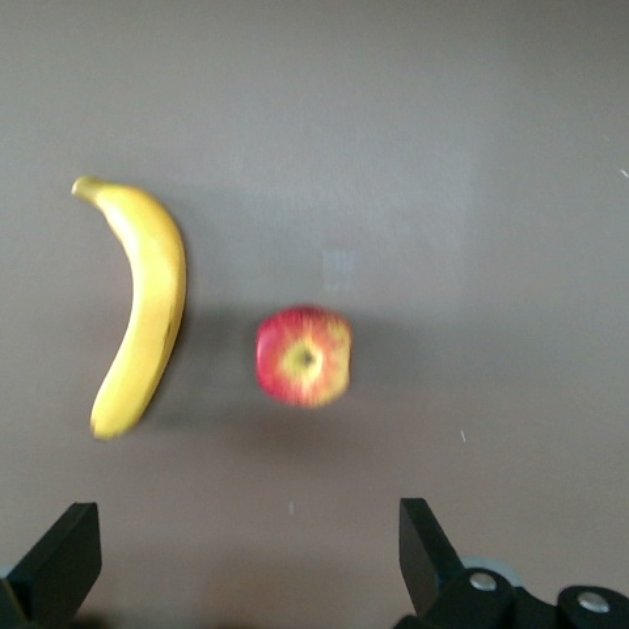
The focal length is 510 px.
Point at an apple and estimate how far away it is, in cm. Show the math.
Position in the image: (304, 340)
Edge pixels: (300, 405), (306, 306)
Apparent size = √((306 - 300)² + (405 - 306)²) = 99 px
Physical size ≈ 6.7 cm
Depth = focal length · physical size / apparent size = 510 · 6.7 / 99 = 34.5 cm
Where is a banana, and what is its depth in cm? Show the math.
Position in the image: (147, 232)
Edge pixels: (125, 184), (143, 413)
Apparent size = √((143 - 125)² + (413 - 184)²) = 230 px
Physical size ≈ 16.5 cm
Depth = focal length · physical size / apparent size = 510 · 16.5 / 230 = 36.6 cm
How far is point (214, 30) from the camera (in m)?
0.357
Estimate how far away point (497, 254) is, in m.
0.369
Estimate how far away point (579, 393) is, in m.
0.378
